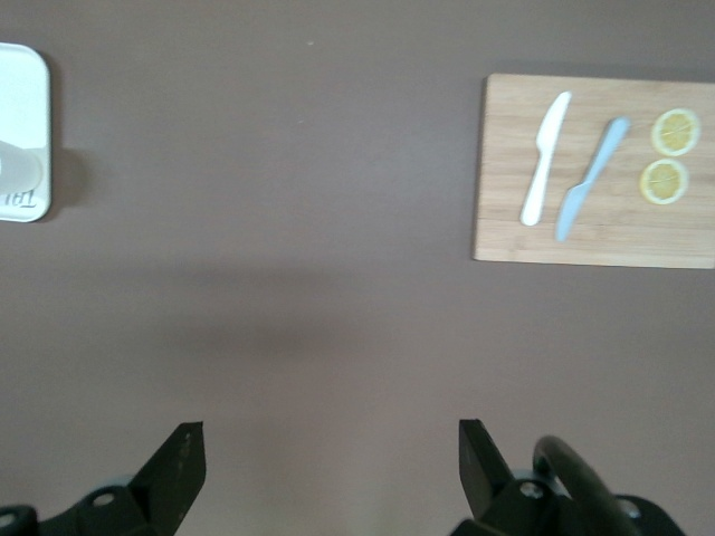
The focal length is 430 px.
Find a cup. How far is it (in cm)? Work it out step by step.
Location: (17, 172)
Edge pixels: (21, 149), (21, 192)
Apparent size = 192 - 149 = 43 px
Actual size ~ 5.6 cm
Depth = focal length * actual size / apparent size = 430 * 5.6 / 43 = 56.0 cm
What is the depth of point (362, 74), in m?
0.555
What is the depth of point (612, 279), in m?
0.593
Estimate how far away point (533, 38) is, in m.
0.551
